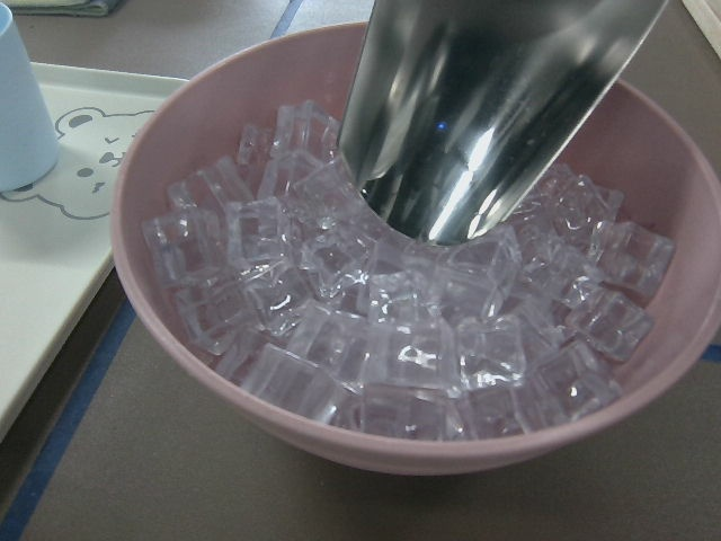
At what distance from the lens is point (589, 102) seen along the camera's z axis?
0.16 metres

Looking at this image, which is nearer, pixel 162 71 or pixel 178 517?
pixel 178 517

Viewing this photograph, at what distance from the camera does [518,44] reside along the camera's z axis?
14.4 centimetres

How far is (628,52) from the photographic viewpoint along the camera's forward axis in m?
0.15

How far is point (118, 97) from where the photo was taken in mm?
367

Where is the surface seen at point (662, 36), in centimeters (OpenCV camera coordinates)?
(24.8, -19.5, 42.9)

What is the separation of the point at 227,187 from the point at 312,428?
11.7 cm

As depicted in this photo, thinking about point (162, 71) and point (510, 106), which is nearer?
point (510, 106)

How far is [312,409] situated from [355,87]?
0.11 meters

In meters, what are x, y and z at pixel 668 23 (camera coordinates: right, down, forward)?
(0.262, -0.213, 0.444)

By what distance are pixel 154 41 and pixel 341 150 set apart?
30.5 cm

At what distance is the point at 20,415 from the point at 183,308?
0.11 meters

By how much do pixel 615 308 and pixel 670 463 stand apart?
8.3cm

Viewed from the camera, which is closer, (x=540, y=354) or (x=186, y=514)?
(x=540, y=354)

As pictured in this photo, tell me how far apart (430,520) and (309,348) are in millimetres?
84

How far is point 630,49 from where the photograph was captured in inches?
5.80

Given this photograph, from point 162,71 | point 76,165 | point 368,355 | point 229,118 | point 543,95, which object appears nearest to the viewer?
point 543,95

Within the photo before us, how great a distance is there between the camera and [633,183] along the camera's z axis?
205 mm

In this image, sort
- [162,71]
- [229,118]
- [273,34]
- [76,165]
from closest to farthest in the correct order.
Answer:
[229,118], [76,165], [162,71], [273,34]

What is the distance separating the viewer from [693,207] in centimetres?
17.8

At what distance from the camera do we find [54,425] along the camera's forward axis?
220mm

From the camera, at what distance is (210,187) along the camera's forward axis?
207mm

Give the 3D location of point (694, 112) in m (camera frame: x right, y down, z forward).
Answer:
(0.232, -0.112, 0.363)
